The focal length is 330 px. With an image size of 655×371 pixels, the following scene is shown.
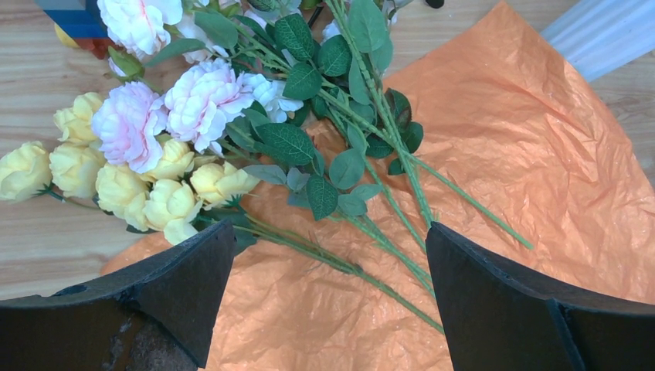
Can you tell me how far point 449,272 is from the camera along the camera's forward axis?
0.120 meters

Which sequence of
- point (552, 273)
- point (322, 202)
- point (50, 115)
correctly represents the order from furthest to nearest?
1. point (552, 273)
2. point (50, 115)
3. point (322, 202)

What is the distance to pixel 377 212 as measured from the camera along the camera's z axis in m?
0.354

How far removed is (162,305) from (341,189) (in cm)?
24.3

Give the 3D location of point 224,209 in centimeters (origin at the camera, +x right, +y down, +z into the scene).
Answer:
(-9.6, 1.9, 29.5)

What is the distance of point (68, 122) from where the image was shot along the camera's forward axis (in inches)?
10.12

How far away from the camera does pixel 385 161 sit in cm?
36.0

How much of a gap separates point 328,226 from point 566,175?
0.899 ft

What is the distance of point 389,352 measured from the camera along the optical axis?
333 mm

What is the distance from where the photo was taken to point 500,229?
0.374m

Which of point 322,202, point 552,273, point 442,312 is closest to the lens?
point 442,312

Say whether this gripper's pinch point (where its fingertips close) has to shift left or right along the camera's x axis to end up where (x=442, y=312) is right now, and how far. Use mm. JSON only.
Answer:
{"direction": "right", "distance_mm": 43}

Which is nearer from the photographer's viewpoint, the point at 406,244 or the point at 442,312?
the point at 442,312

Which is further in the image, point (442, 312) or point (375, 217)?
point (375, 217)

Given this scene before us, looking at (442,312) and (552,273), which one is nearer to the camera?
(442,312)

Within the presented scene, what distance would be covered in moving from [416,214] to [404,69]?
0.550ft

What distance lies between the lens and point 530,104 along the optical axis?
1.235ft

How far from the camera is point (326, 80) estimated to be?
1.035 ft

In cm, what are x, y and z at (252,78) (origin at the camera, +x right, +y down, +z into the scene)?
(-6.8, -9.2, 27.7)

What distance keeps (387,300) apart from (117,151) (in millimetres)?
276

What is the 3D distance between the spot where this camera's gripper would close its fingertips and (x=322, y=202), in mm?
118

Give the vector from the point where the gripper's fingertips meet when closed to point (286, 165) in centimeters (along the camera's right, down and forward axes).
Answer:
(-3.7, -3.7, 12.9)

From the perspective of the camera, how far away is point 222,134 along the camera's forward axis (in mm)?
275

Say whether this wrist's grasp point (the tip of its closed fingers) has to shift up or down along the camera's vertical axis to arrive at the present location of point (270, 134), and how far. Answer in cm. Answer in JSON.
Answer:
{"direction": "up", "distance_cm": 6.2}

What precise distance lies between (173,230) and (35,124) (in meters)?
0.191

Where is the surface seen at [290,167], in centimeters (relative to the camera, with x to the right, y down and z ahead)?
(-3.6, -1.8, 28.0)

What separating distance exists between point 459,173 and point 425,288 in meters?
0.130
